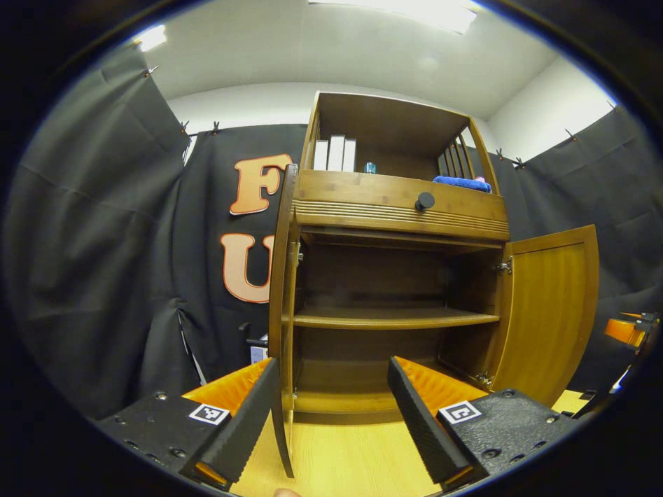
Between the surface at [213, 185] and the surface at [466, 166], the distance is 103 cm.
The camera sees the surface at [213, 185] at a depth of 86 cm.
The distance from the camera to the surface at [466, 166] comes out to 67 cm.
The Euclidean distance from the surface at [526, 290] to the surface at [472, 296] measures 23 cm.
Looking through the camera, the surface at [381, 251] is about 78 cm away.
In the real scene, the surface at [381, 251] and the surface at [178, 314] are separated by 85 cm, point to point.
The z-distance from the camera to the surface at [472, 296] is 58 cm.
